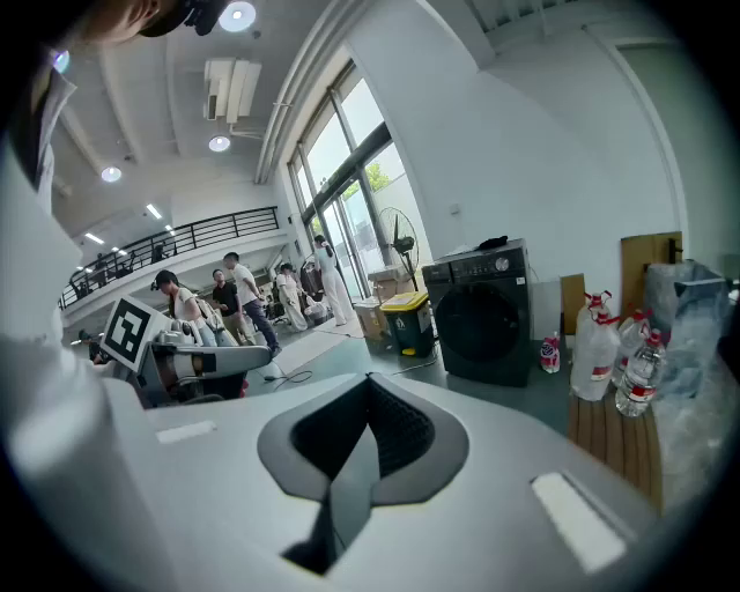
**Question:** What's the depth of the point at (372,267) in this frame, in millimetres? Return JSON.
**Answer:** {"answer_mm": 3207}

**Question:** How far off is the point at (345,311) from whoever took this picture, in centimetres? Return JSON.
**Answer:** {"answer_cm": 326.0}

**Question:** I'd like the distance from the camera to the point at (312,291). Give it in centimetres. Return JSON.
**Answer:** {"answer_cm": 435.1}

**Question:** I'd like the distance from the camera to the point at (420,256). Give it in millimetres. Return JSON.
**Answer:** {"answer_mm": 2355}

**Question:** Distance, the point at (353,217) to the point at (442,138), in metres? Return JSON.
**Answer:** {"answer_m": 2.102}

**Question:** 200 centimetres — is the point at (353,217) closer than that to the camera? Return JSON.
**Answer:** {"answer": false}

